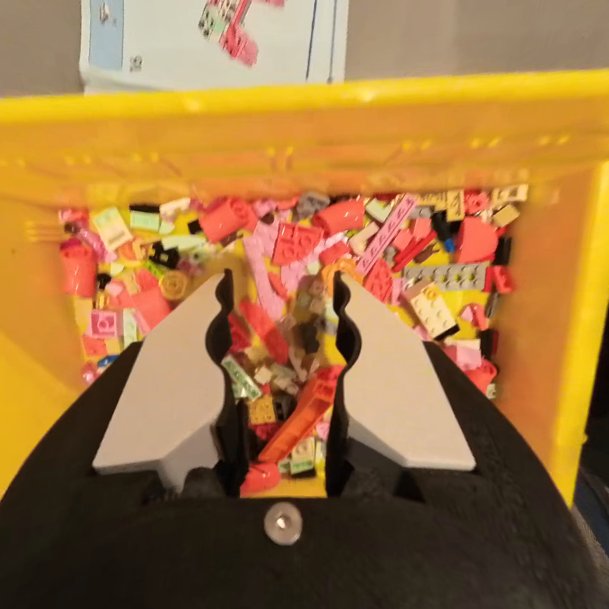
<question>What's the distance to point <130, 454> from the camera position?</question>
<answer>61 mm</answer>
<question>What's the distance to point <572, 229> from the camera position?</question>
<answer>155 mm</answer>
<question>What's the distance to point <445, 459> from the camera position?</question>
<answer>65 mm</answer>
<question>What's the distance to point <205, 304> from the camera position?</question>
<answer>107 mm</answer>
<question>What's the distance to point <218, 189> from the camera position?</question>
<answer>154 mm</answer>
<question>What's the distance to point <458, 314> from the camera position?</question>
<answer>201 mm</answer>
